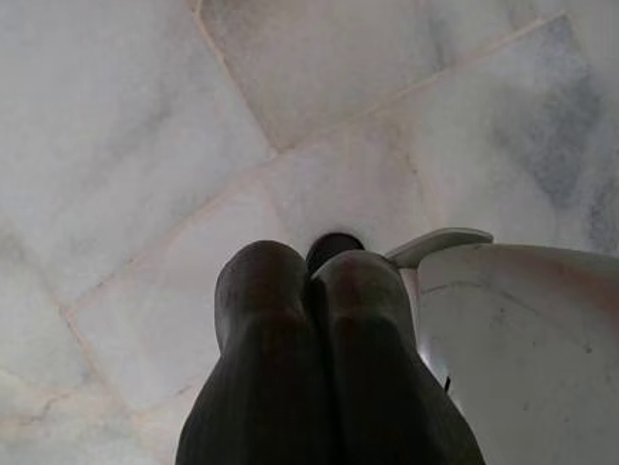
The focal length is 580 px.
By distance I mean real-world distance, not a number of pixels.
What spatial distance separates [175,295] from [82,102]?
0.225 metres

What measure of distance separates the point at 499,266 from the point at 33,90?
1.819 feet

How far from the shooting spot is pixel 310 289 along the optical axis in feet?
0.290

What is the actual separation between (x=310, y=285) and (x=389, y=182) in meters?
0.543

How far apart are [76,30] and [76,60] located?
31 mm

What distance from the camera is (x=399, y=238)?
2.052 ft

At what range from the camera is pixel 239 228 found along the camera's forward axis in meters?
0.614

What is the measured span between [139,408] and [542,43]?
577mm

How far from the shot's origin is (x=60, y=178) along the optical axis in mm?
603

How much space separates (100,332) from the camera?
2.015ft

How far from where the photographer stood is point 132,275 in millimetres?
612

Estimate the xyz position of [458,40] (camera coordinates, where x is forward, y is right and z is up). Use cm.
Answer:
(62.2, 15.2, 19.7)

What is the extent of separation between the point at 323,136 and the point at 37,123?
0.989ft

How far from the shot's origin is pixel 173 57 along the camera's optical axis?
1.981 ft

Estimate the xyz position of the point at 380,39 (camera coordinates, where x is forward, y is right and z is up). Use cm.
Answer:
(61.6, 7.2, 19.8)

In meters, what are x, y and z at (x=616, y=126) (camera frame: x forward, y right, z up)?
(0.639, 0.320, 0.110)

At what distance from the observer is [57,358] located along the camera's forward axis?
614mm

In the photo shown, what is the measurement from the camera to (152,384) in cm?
62.0
